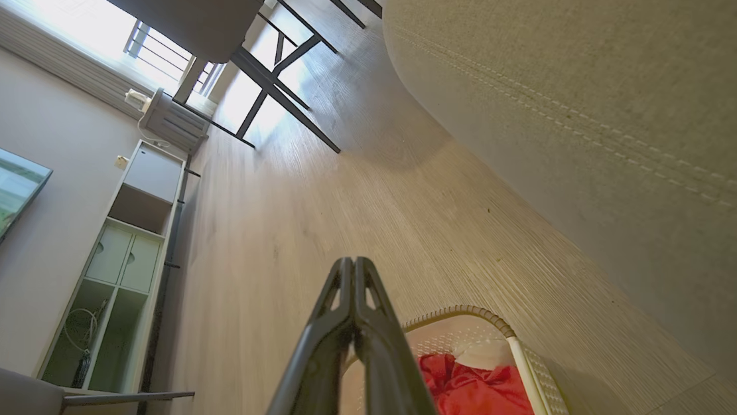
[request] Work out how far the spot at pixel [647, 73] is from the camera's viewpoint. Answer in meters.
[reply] The range from the camera to the spot at pixel [647, 73] is 0.15 m.
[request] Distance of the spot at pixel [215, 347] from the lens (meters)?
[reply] The camera sees the spot at pixel [215, 347] at a depth of 1.22 m.
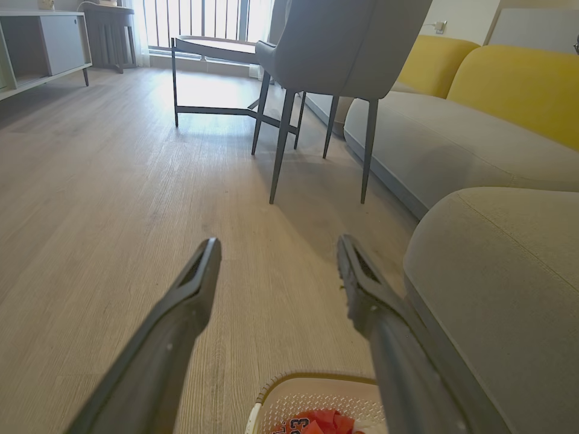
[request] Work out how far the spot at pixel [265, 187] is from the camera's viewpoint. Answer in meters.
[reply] The range from the camera to the spot at pixel [265, 187] is 1.23 m.
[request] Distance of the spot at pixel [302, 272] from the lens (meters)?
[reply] The camera sees the spot at pixel [302, 272] at a depth of 0.84 m.
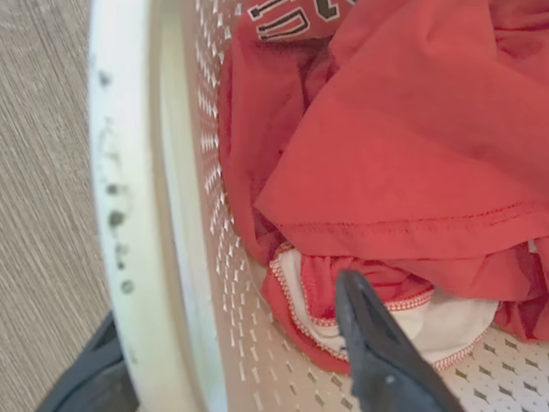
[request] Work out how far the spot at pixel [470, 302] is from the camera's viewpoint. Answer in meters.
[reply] The range from the camera to the spot at pixel [470, 302] is 0.21 m.
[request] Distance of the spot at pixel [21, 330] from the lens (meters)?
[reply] The camera sees the spot at pixel [21, 330] at a depth of 0.24 m.
